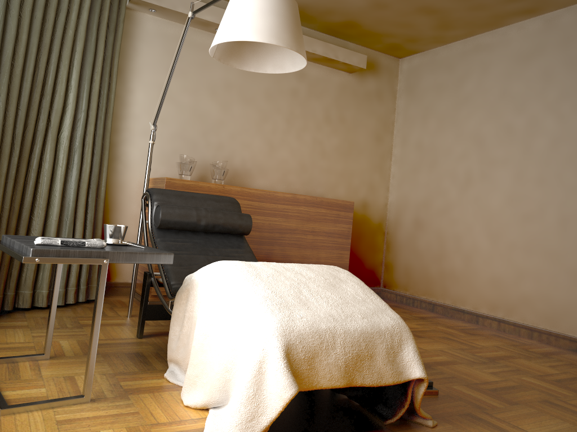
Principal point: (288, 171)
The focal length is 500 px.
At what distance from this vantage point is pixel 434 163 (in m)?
4.64

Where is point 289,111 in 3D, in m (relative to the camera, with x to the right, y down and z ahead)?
(0.01, -0.54, 4.52)

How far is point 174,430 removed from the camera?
157 cm

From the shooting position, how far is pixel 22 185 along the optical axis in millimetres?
2814

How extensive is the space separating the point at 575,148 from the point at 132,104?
3.25 metres

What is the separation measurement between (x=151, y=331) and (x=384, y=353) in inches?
61.1

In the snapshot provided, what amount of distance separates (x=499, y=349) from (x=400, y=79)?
2.91 meters

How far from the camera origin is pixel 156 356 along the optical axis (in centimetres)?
231

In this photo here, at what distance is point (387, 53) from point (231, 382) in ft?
13.5

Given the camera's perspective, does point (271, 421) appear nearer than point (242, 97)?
Yes

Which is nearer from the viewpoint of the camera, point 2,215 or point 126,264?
point 2,215

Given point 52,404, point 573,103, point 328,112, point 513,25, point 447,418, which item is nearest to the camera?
point 52,404

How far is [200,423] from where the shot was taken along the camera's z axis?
5.37ft

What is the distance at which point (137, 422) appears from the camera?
160 centimetres

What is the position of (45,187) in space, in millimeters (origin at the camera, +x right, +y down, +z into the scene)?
(-1457, 95, 2989)

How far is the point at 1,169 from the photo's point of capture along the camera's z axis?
262 centimetres

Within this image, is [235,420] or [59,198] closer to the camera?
[235,420]

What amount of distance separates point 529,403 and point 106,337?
2.03 metres

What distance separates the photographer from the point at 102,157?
3442 millimetres

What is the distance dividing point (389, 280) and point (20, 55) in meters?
3.74

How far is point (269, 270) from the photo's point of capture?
6.21 feet

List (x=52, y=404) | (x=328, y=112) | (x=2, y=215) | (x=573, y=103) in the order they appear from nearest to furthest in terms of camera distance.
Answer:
(x=52, y=404)
(x=2, y=215)
(x=573, y=103)
(x=328, y=112)

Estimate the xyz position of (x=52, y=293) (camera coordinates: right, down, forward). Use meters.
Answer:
(-1.02, 0.53, 2.15)
